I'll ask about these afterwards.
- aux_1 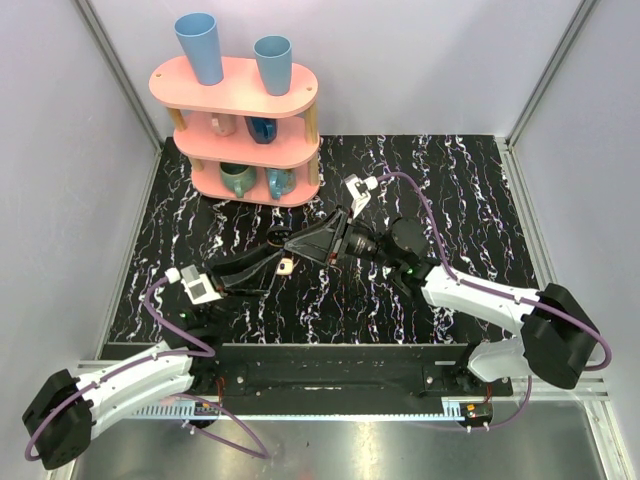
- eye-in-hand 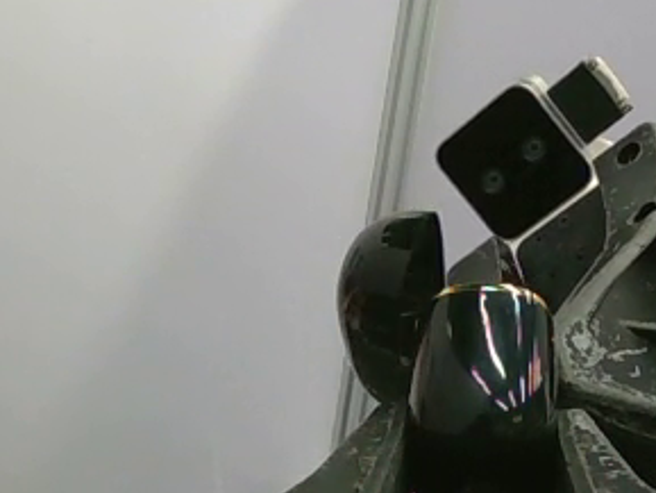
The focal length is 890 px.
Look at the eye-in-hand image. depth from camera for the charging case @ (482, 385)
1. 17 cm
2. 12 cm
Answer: 2
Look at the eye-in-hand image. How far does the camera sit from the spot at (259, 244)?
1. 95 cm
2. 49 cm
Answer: 1
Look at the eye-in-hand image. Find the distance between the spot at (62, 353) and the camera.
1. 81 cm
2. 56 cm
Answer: 1
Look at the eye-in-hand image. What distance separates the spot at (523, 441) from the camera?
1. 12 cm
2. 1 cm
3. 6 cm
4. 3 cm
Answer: 1
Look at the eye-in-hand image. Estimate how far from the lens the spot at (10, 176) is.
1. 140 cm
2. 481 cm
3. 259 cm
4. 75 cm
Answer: 4
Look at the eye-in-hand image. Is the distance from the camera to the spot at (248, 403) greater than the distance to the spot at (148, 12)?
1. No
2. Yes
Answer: 2
